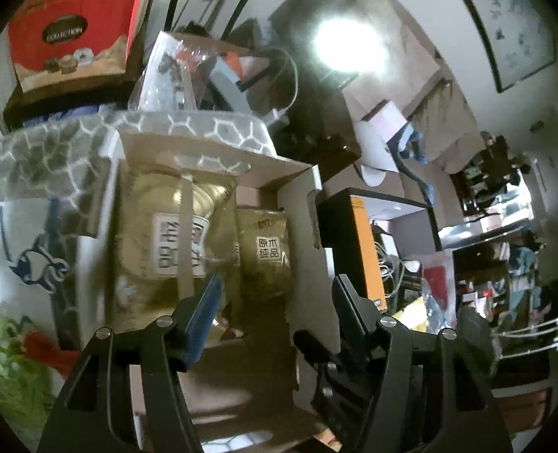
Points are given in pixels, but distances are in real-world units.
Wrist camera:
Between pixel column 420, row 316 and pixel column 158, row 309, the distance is 35.6 cm.
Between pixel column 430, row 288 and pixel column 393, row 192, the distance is 52.2 cm.
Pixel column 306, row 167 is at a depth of 20.1 cm.
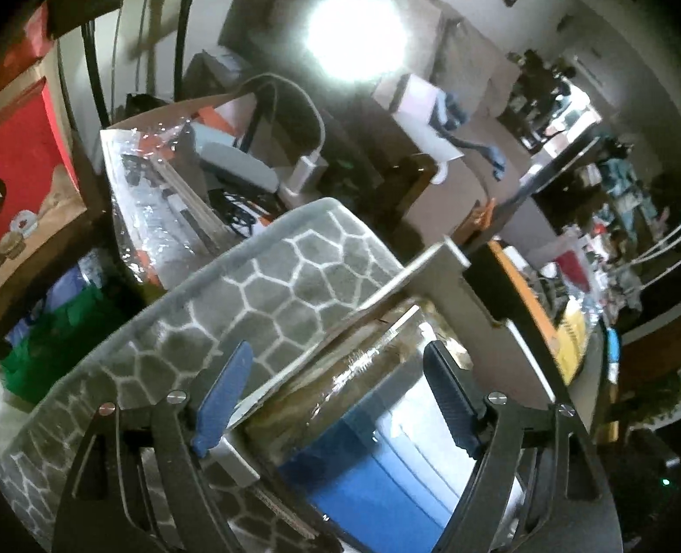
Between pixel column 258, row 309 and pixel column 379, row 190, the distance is 28.5 cm.
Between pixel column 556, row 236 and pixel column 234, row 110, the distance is 66.6 cm.
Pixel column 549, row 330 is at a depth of 21.0 cm.
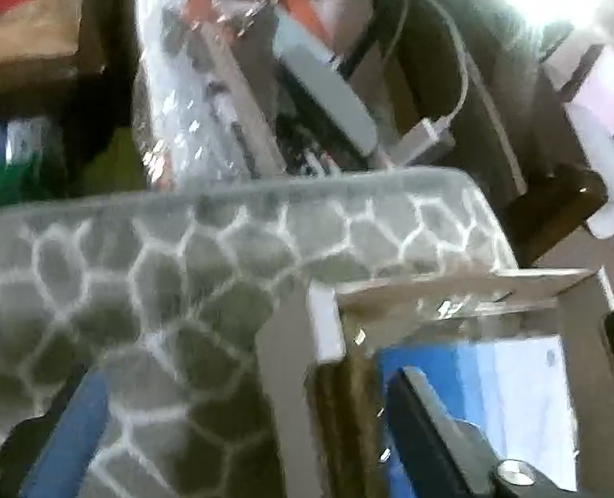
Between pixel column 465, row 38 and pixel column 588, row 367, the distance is 42.7 cm.
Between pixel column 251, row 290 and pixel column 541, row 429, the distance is 13.9 cm.
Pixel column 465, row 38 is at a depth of 52.5 cm.
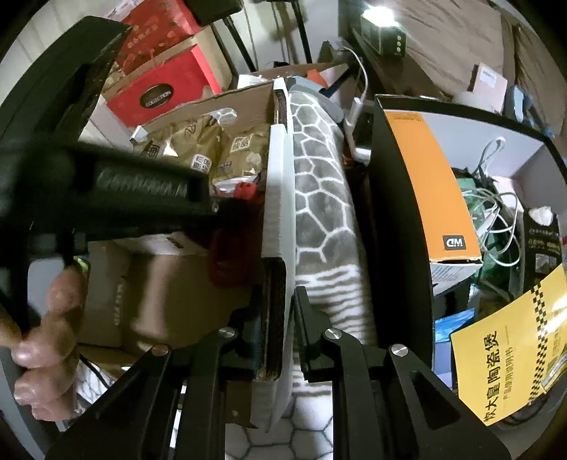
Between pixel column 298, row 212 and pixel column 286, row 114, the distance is 7.9 cm.
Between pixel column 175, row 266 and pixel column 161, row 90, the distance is 57.8 cm.
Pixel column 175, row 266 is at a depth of 17.3 cm.
